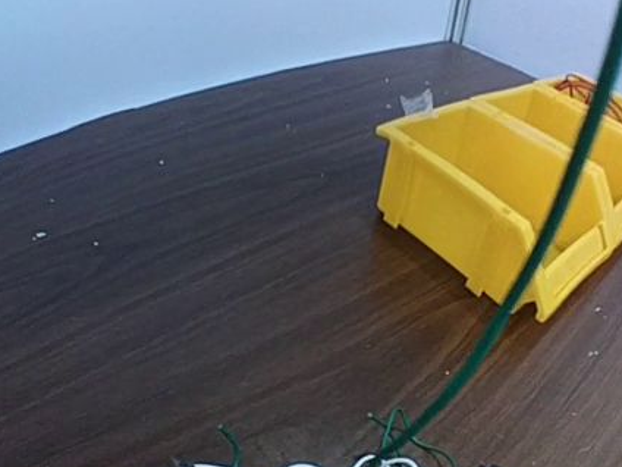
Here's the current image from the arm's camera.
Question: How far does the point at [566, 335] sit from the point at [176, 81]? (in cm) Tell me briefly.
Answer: 52.2cm or so.

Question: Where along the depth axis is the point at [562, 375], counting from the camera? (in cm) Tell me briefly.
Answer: 28.7cm or so.

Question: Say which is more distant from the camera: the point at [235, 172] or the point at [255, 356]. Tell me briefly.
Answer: The point at [235, 172], it's more distant.

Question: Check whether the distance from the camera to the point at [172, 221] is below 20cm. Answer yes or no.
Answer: No

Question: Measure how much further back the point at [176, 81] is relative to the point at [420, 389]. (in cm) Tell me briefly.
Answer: The point at [176, 81] sits 31.4cm further back.

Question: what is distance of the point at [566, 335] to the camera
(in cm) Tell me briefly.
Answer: The camera is 31.3cm from the point at [566, 335].

